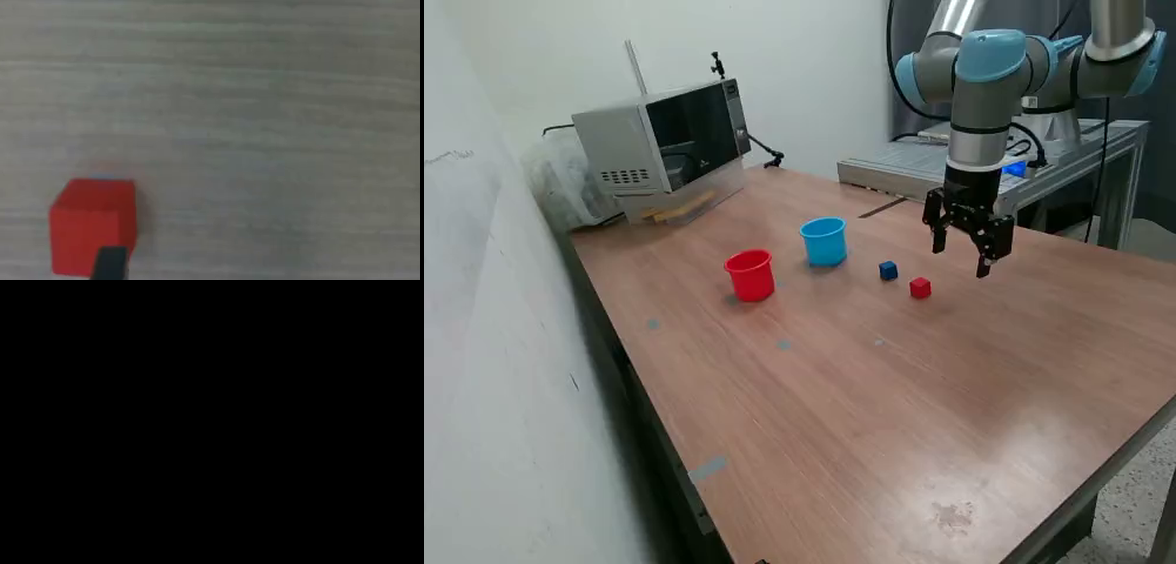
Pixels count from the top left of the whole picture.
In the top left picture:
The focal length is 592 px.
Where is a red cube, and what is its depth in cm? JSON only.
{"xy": [94, 224], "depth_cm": 20.7}
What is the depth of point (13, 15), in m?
0.223
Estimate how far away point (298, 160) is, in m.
0.219
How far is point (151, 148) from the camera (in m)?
0.226
